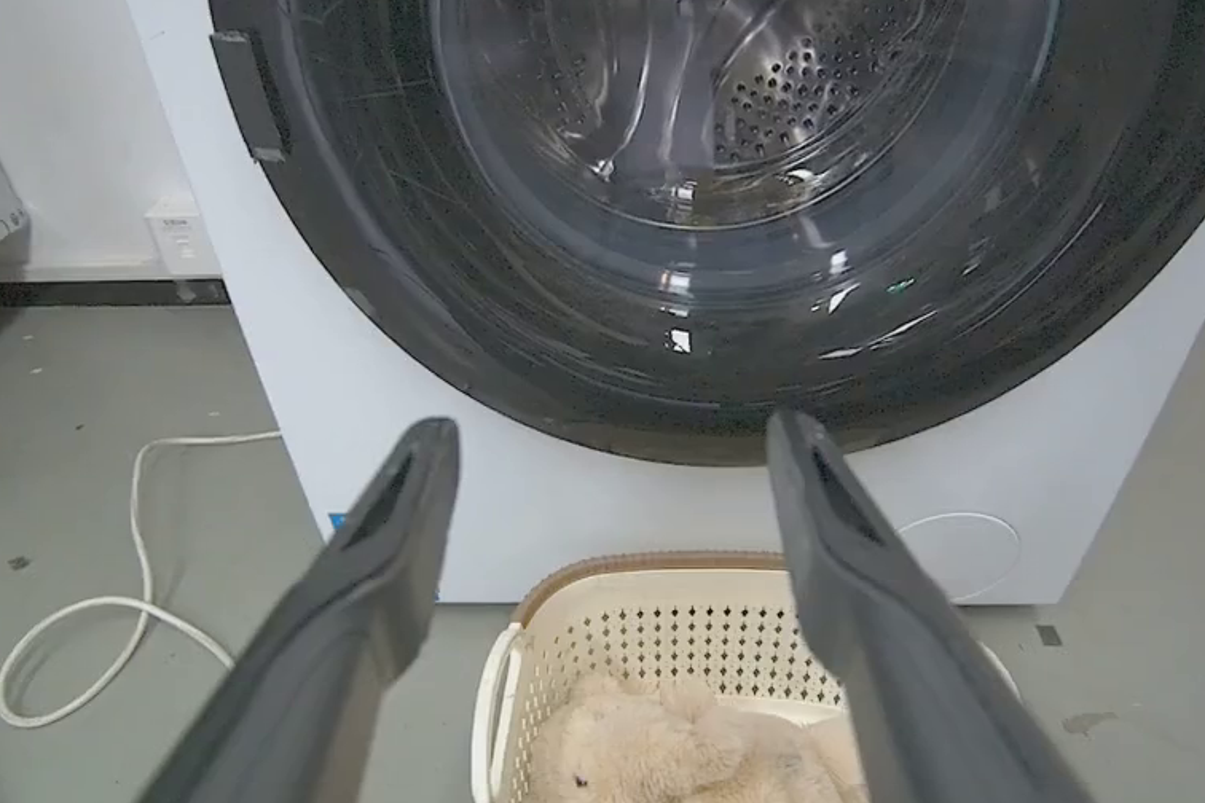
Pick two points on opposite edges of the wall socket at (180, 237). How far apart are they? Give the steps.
True size ≈ 11.0 cm
Opposite edges: (167, 201), (195, 278)
Size in the image = √((195 − 167)² + (278 − 201)²) = 82 px
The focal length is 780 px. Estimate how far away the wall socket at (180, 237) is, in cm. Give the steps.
Distance = focal length × true size / size in the image = 780 × 11.0 / 82 = 104.6 cm
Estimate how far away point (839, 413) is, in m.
0.464
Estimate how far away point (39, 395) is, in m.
0.993
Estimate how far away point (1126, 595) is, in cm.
69.6
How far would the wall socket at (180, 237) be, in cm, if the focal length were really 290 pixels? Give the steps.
Distance = focal length × true size / size in the image = 290 × 11.0 / 82 = 38.9 cm
